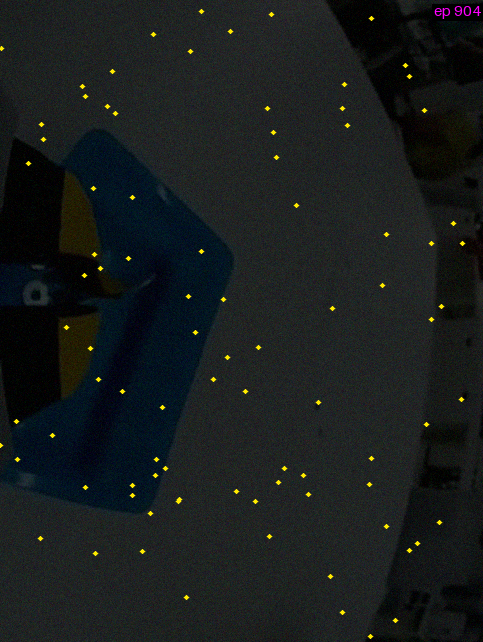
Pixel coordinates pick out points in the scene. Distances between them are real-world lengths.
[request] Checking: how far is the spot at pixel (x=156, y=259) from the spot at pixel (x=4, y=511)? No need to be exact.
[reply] 0.19 m
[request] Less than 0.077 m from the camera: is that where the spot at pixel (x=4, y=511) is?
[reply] no
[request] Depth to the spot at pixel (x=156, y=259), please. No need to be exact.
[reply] 0.25 m
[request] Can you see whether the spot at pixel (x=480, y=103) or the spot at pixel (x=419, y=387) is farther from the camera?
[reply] the spot at pixel (x=480, y=103)
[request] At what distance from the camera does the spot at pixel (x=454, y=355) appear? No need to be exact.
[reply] 2.29 m
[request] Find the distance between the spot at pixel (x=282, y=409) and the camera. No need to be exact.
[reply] 0.37 m
